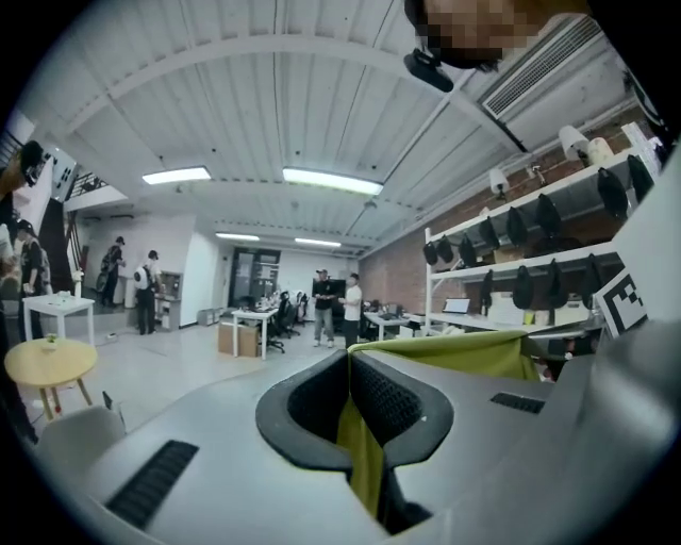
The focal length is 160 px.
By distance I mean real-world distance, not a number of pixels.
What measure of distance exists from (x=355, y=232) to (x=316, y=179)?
2.75m

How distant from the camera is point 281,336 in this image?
11.753 ft

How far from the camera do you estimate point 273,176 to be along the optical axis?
2.13m

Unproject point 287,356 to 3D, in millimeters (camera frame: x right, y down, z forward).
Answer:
(-1014, 1470, 2518)

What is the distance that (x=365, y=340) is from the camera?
340.7 cm

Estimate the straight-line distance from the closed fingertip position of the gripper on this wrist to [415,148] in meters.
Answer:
2.24

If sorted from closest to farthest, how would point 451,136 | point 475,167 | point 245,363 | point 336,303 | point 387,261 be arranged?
point 451,136 → point 475,167 → point 245,363 → point 387,261 → point 336,303

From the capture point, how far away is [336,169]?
202.1 cm

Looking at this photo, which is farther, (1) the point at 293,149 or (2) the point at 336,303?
(2) the point at 336,303

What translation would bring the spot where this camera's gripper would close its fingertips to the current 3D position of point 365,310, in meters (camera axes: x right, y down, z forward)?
(0.503, 0.986, 4.101)

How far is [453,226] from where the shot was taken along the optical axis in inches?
81.09

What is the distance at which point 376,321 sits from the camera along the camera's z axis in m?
2.80

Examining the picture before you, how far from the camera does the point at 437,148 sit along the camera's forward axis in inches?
57.97

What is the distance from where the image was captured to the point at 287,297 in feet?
9.53

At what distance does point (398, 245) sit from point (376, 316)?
1688 millimetres

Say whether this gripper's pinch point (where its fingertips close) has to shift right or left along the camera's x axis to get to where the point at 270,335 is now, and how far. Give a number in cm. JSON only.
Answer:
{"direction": "left", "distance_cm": 137.2}

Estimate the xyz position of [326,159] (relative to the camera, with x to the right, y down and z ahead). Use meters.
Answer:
(-0.262, -1.454, 1.831)

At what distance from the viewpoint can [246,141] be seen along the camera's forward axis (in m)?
1.43

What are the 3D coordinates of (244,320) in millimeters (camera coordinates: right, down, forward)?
(-2092, 1017, 2908)

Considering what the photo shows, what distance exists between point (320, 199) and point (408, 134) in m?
1.74

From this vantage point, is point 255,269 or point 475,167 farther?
point 255,269

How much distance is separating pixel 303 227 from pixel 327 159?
2.50m

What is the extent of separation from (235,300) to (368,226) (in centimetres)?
492.7

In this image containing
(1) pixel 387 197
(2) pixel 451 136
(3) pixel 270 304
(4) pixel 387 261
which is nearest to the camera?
(2) pixel 451 136

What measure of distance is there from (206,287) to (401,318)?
501.2 centimetres

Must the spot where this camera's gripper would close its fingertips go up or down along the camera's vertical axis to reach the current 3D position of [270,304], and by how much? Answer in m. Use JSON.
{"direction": "down", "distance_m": 0.721}

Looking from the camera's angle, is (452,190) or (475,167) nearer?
(475,167)
